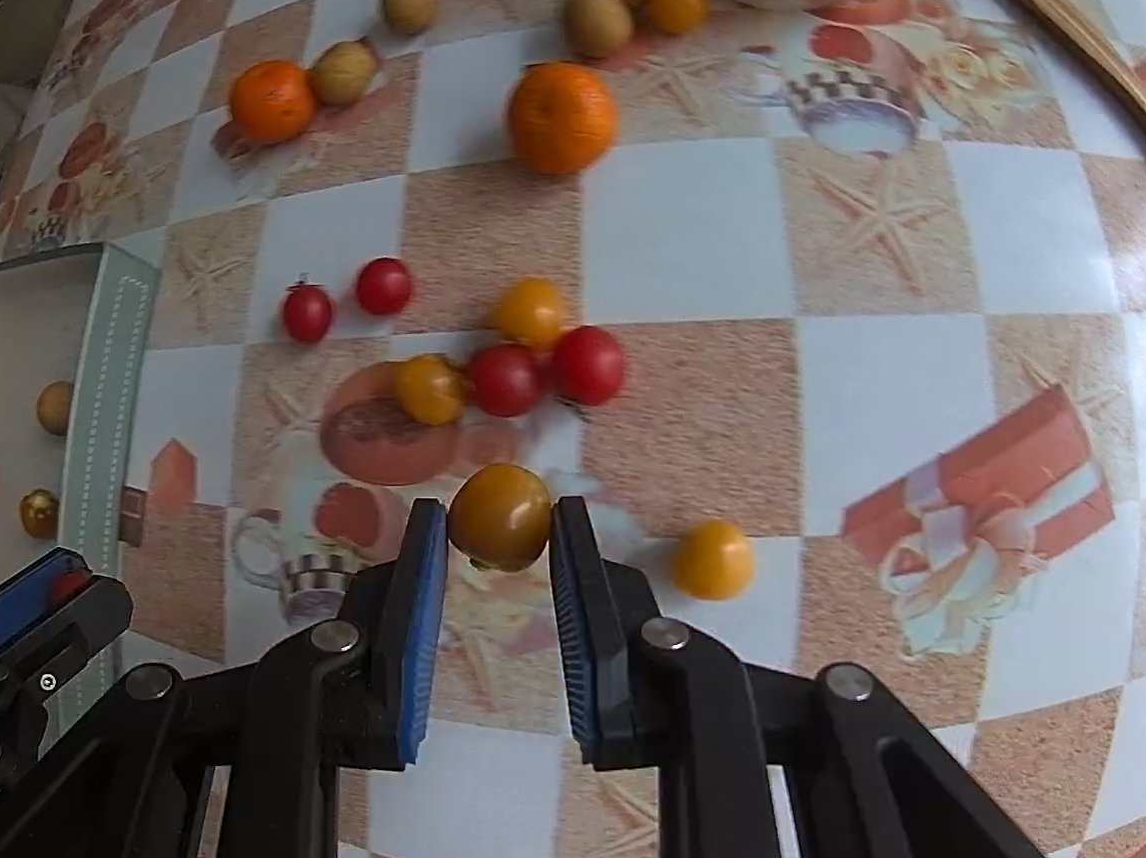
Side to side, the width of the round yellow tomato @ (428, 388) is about 0.021 metres.
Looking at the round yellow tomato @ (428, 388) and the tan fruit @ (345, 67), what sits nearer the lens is the round yellow tomato.
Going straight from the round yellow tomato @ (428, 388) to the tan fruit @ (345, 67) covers 0.138 metres.
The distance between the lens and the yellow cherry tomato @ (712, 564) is 0.143 metres.
